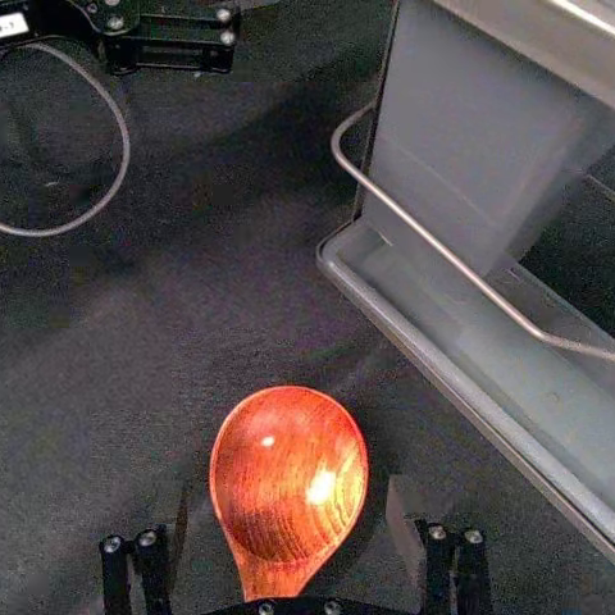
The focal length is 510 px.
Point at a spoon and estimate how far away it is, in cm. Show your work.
Position in the image: (288, 455)
Edge pixels: (212, 498), (366, 484)
Apparent size = √((366 − 212)² + (498 − 484)²) = 155 px
Actual size ≈ 6.1 cm
Depth = focal length × actual size / apparent size = 510 × 6.1 / 155 = 20.1 cm
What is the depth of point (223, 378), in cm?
24.0
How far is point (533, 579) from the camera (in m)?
0.199
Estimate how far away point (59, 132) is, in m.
0.309
